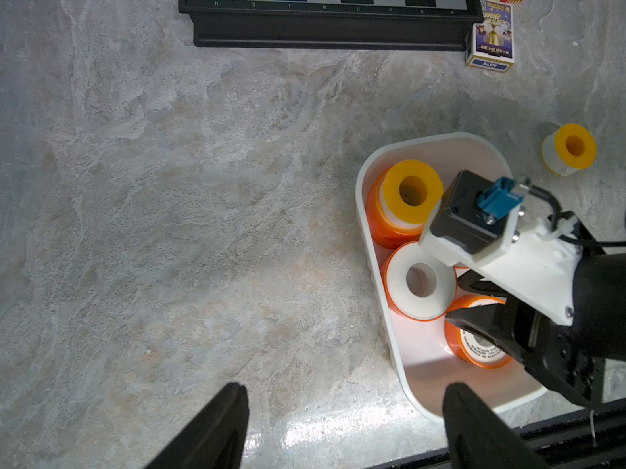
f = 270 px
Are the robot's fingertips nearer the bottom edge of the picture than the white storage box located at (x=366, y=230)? Yes.
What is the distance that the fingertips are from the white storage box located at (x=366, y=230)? About 16.4 centimetres.
